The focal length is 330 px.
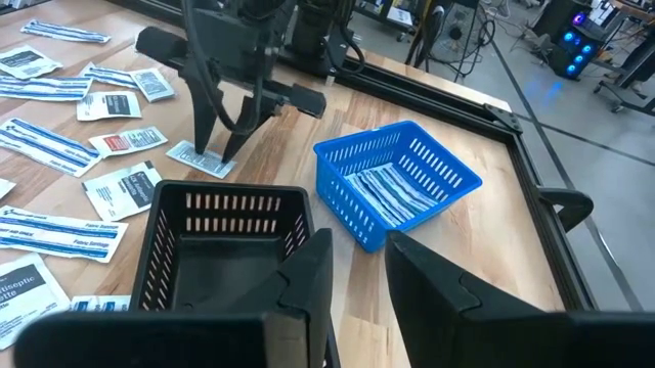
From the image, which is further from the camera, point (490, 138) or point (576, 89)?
point (576, 89)

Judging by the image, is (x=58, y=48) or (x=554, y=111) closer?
(x=58, y=48)

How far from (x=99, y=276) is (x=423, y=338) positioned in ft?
0.81

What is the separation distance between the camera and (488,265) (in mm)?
347

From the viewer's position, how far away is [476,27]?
331.1cm

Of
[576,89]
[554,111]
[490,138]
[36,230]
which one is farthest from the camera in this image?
[576,89]

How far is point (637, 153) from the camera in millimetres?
2864

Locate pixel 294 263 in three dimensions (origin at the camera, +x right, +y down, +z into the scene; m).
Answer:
(-0.008, 0.019, 0.079)

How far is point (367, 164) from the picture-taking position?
392mm

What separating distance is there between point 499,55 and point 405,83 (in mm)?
3934

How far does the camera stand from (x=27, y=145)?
29.5 cm

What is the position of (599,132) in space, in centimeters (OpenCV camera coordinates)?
(245.0, -47.6, 297.4)

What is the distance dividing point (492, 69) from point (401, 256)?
3933mm

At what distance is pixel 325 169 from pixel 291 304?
25.4 centimetres

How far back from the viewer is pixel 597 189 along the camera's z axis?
2.26 meters

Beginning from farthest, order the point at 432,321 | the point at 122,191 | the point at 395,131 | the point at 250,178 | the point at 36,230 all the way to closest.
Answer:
the point at 395,131 > the point at 250,178 > the point at 122,191 > the point at 36,230 > the point at 432,321

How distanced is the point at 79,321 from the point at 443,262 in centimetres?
7.0

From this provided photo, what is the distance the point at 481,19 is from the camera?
3.27 m

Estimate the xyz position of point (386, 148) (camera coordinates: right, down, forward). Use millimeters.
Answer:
(70, -44, 400)

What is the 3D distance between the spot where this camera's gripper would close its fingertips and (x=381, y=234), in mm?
184

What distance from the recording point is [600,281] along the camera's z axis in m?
1.64

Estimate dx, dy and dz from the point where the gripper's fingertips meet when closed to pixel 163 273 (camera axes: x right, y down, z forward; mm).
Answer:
(-124, 43, 118)

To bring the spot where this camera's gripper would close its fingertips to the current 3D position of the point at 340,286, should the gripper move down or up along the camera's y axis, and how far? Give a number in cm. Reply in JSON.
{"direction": "down", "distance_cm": 6.8}

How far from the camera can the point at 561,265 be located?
36.0 centimetres

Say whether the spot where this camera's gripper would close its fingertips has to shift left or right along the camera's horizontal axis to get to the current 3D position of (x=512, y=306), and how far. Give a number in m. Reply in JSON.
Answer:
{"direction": "right", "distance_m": 0.022}

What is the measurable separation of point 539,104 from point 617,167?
32.92 inches

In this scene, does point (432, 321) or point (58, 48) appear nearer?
point (432, 321)
